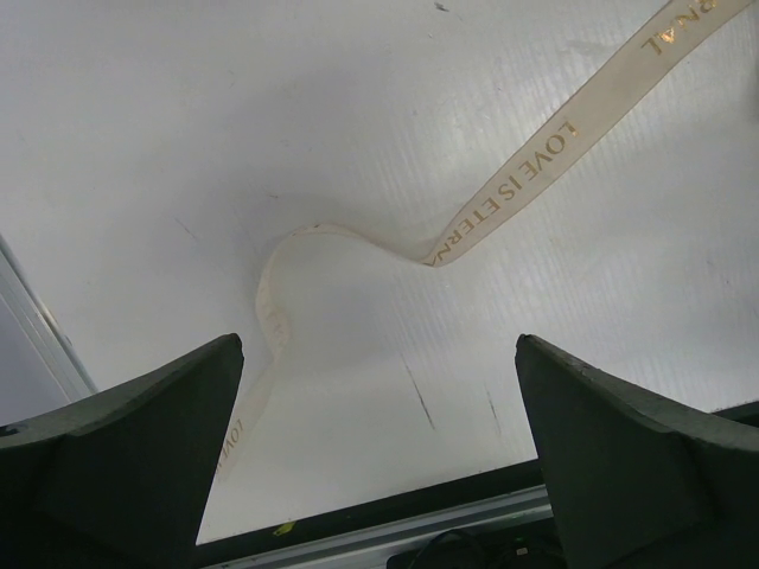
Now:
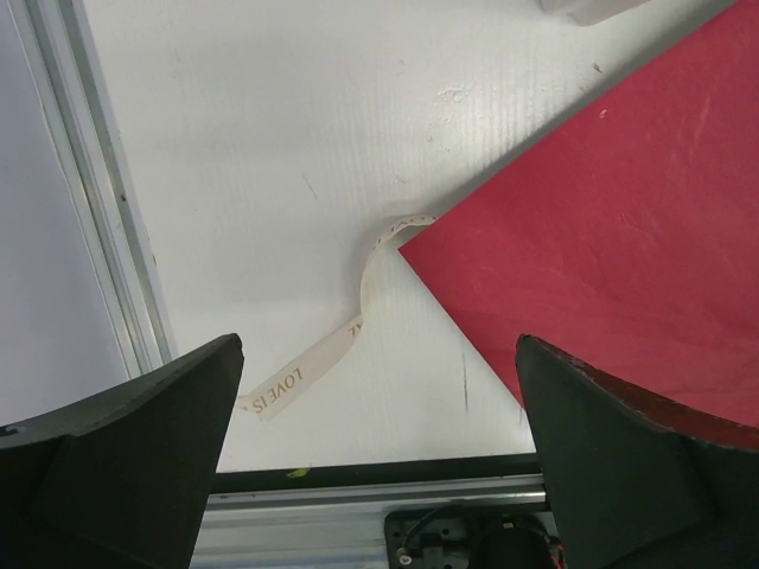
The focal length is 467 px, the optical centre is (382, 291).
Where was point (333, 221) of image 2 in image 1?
[221, 257]
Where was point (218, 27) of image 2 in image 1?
[45, 95]
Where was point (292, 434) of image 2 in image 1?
[260, 490]
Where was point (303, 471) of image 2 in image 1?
[288, 526]
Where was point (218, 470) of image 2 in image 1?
[202, 540]
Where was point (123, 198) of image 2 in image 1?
[28, 288]
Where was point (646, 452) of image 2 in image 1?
on the gripper
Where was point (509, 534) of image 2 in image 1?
[525, 560]
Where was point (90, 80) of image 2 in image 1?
out of view
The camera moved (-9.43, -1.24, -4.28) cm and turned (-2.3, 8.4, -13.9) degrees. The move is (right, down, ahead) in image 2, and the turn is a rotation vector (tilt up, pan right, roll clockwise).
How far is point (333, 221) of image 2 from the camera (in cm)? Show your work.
Same point in image 1: (221, 257)
Lens distortion: small
Without the rotation = (221, 257) rotated by (2.3, -8.4, 13.9) degrees = (156, 186)
Parallax in x = 156 − 333 = -177 px
Pixels from centre = 156 − 382 = -226 px
Depth = (focal length × move right − pixels from centre × move ahead) ÷ parallax = (467 × (-9.43) − (-226) × (-4.28)) ÷ (-177) = (-4403.81 − 967.28) ÷ (-177) = -5371.09 ÷ (-177) = 30.3 cm
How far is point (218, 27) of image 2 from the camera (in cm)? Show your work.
Same point in image 1: (45, 95)
Lens distortion: small
Without the rotation = (45, 95) rotated by (2.3, -8.4, 13.9) degrees = (-10, -49)
Parallax in x = -10 − 218 = -228 px
Pixels from centre = -10 − 382 = -392 px
Depth = (focal length × move right − pixels from centre × move ahead) ÷ parallax = (467 × (-9.43) − (-392) × (-4.28)) ÷ (-228) = (-4403.81 − 1677.76) ÷ (-228) = -6081.57 ÷ (-228) = 26.7 cm
